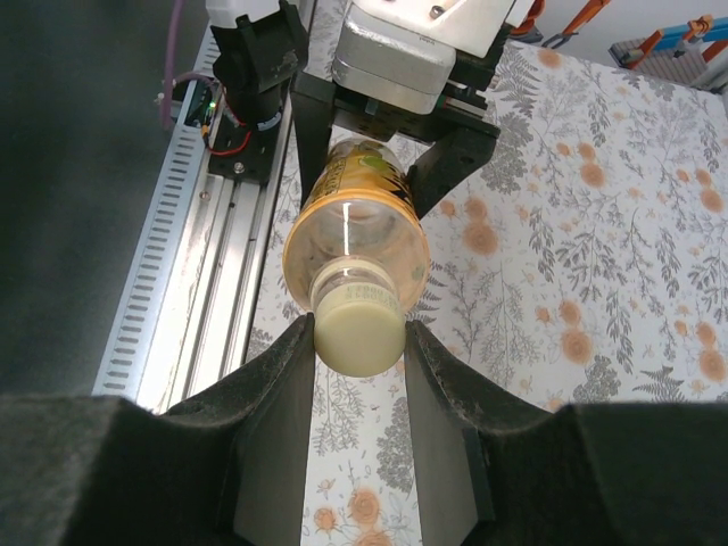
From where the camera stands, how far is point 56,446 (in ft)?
0.107

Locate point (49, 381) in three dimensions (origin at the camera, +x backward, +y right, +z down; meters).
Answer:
(-0.410, -0.293, 0.102)

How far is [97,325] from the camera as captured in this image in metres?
0.436

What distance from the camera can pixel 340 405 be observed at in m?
0.457

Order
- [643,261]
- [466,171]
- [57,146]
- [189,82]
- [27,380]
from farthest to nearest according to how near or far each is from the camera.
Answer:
[643,261] > [189,82] > [57,146] > [27,380] > [466,171]

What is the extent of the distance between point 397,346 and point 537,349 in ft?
1.417

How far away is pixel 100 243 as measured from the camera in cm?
46.4

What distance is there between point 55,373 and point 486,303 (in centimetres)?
45.3

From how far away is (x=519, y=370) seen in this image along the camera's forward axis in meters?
0.511

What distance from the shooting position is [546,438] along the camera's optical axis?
4.3cm

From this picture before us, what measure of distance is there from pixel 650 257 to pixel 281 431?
2.180 ft

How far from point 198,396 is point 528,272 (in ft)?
1.747

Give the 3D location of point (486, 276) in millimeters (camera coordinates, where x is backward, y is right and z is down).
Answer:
(-545, 146, 7)

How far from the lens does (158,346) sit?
441 mm

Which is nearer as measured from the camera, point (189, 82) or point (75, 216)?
point (75, 216)

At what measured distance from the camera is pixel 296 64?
461 mm

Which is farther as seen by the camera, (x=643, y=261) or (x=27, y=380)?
(x=643, y=261)

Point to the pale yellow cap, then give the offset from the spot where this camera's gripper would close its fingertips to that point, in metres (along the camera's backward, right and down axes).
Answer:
[358,330], offset (0.008, -0.001, 0.000)
